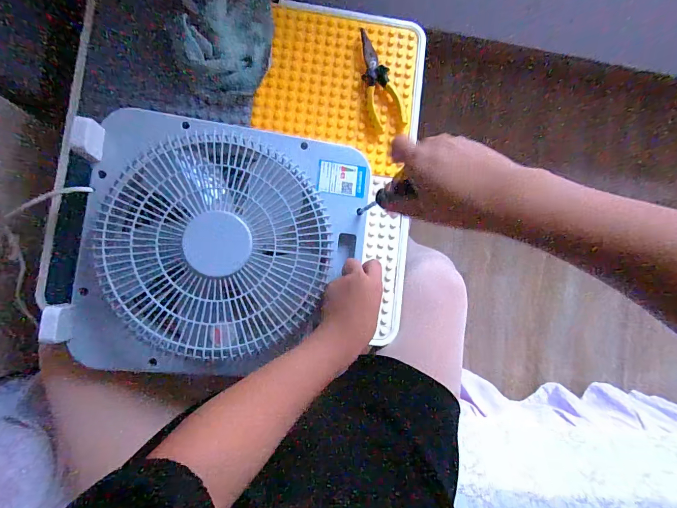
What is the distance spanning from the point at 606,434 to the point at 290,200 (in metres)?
0.760

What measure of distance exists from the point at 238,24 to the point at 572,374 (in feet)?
3.588

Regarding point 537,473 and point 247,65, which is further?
point 537,473

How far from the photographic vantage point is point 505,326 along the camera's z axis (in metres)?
1.013

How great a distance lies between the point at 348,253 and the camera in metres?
0.490

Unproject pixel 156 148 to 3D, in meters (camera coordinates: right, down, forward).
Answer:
(-0.199, -0.115, 0.396)

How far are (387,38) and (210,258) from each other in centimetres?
44.8

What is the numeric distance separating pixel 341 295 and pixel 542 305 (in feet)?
2.592

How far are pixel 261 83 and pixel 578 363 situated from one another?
1.014 m

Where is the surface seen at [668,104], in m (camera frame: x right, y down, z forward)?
(0.614, -0.279, 0.679)

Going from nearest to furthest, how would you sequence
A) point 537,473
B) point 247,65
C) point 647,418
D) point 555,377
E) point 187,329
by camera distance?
point 187,329 < point 247,65 < point 537,473 < point 647,418 < point 555,377

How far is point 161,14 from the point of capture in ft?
1.590

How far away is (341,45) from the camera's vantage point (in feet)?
1.854

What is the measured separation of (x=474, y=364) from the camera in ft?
3.328

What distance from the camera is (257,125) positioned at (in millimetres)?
552

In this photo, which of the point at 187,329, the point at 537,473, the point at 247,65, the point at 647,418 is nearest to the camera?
the point at 187,329

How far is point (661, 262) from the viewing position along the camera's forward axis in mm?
215

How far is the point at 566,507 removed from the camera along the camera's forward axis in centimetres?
57.0

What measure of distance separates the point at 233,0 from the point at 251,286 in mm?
430

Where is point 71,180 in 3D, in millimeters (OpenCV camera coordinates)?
(-383, -105, 520)

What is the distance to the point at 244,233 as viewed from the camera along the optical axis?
41.0 centimetres

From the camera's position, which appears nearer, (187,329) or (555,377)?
(187,329)

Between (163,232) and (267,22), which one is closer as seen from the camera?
(163,232)
